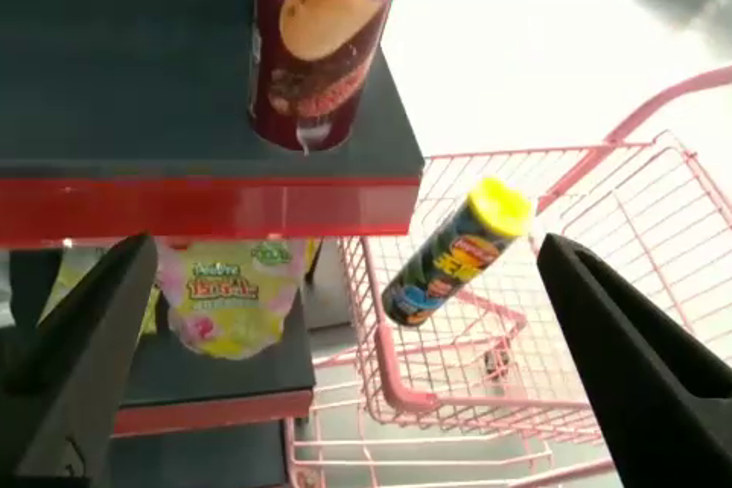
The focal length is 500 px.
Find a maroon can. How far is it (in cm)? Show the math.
Pixel: (312, 61)
Edge pixels: (255, 69), (366, 72)
Apparent size = √((366 − 255)² + (72 − 69)²) = 111 px
True size ≈ 5.7 cm
Depth = focal length × true size ÷ apparent size = 500 × 5.7 ÷ 111 = 25.7 cm
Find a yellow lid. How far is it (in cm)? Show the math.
Pixel: (501, 207)
Edge pixels: (472, 191), (529, 226)
Apparent size = √((529 − 472)² + (226 − 191)²) = 67 px
True size ≈ 6.2 cm
Depth = focal length × true size ÷ apparent size = 500 × 6.2 ÷ 67 = 46.3 cm
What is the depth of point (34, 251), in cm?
68.9
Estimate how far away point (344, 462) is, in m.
1.072
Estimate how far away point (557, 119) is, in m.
1.990
